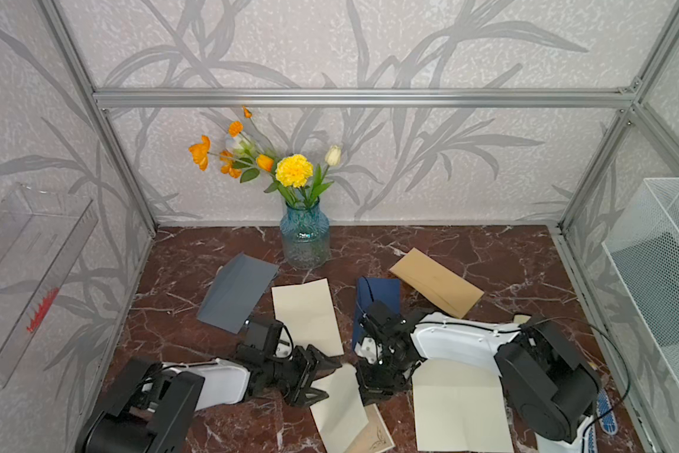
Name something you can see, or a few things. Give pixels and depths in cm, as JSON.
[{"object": "blue glass vase", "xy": [304, 232], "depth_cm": 105.0}, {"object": "cream unfolded paper sheet", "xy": [464, 416], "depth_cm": 88.9}]
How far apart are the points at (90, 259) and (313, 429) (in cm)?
62.8
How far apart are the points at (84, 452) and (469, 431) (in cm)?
67.4
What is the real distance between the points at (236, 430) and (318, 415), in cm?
16.5
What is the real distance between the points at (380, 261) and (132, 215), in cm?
68.4
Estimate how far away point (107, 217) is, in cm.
106.4
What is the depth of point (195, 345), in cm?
99.4
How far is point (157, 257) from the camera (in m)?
1.16
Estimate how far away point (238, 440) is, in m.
0.86
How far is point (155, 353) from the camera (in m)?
0.98
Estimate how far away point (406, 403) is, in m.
0.91
